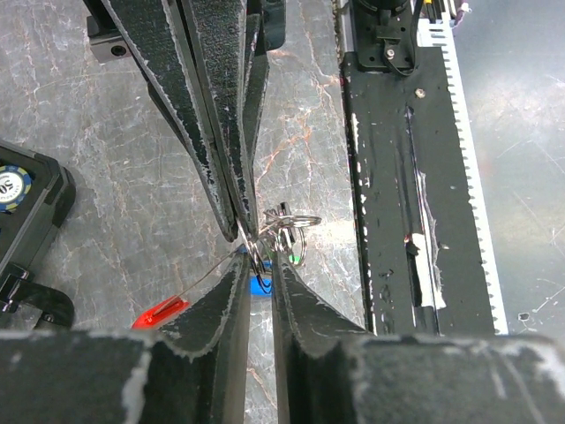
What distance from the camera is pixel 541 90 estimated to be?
43.9 cm

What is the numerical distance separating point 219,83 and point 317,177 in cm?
28.5

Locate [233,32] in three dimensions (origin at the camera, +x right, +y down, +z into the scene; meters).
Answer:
(-0.014, -0.049, 0.104)

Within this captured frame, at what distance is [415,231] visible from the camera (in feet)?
1.251

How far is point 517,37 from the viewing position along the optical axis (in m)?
0.457

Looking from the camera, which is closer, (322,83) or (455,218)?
(455,218)

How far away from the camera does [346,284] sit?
1.188 feet

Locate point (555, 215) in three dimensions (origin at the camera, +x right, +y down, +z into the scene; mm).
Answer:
(278, 4, 399)

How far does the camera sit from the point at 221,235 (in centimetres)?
36.3

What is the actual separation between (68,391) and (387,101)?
0.432 m

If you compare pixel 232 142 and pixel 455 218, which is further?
pixel 455 218

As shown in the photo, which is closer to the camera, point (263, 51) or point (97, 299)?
point (263, 51)

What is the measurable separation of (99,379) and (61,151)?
1.324ft

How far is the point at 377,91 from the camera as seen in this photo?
42.1 cm

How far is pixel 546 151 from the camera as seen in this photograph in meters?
0.418

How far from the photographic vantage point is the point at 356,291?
1.185 feet

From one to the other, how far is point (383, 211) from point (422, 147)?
8.4cm

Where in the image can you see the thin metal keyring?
(292, 219)

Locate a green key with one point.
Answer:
[295,259]
